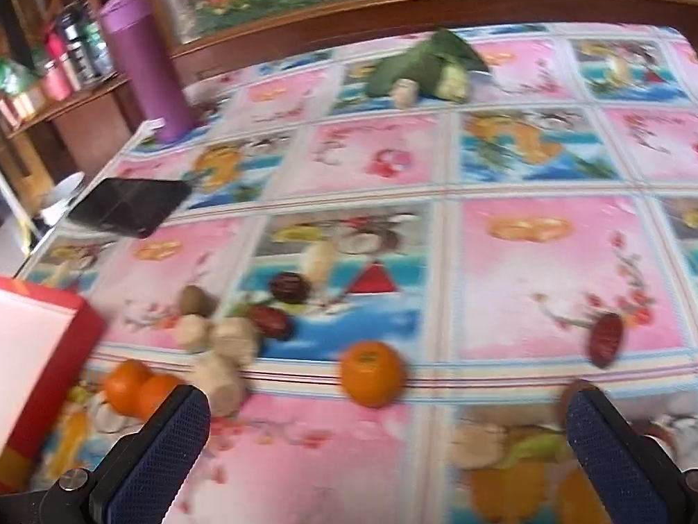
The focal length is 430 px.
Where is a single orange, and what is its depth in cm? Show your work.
Position in the image: (372, 373)
Edges: (337, 374), (408, 374)
Apparent size = 408 − 337 = 71 px
True size ≈ 3.2 cm
Distance from the camera = focal length × true size ÷ apparent size = 430 × 3.2 ÷ 71 = 19.4 cm
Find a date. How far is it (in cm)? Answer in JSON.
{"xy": [606, 339], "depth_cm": 18.0}
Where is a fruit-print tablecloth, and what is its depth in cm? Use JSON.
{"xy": [528, 497], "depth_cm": 15.1}
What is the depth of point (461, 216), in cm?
28.1
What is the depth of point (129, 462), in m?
0.07
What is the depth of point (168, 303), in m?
0.28
